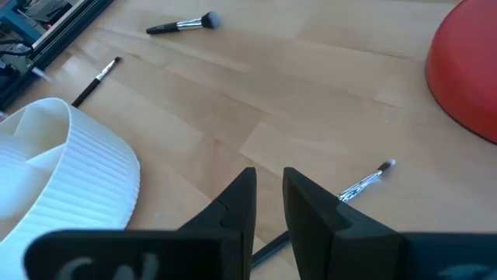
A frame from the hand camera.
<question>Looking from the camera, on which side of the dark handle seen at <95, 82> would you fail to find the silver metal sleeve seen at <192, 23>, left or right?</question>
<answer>left</answer>
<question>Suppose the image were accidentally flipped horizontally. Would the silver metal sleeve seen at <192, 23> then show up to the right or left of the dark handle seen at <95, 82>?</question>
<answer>left</answer>
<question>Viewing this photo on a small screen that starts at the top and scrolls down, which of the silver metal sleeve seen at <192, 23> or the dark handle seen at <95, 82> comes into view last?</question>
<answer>the dark handle</answer>
